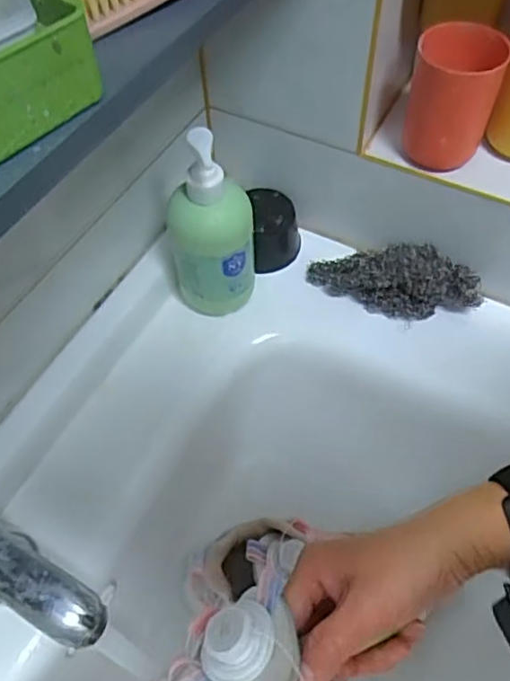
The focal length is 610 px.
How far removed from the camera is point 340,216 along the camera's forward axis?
603mm

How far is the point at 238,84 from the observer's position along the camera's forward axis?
1.725 feet

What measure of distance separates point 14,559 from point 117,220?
281 millimetres

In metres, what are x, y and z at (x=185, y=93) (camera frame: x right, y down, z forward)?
(-0.063, -0.223, 0.539)

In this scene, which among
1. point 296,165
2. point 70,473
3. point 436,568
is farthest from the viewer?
point 296,165

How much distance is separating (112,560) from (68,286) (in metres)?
0.223

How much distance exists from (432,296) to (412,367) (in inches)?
2.72

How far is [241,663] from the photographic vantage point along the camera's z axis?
335 mm

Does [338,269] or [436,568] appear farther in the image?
[338,269]

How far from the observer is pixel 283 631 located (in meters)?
0.339

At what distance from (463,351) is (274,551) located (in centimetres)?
24.3

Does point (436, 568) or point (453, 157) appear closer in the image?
point (436, 568)

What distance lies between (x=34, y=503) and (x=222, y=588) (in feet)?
0.541

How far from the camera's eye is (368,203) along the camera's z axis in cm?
58.6

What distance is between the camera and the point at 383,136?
20.66 inches

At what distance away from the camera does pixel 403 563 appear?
34.0 cm

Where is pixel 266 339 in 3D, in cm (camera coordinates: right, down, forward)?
(1.1, -0.2, 58.5)

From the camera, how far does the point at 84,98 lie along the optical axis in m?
0.261

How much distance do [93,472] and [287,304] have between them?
23.1cm

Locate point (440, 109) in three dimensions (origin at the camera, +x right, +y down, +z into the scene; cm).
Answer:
(14.2, -17.7, 45.2)

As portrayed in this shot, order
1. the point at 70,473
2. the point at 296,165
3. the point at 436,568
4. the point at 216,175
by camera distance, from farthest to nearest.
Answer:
the point at 296,165 → the point at 70,473 → the point at 216,175 → the point at 436,568

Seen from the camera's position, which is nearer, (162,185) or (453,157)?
(453,157)

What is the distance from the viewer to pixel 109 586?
487 millimetres
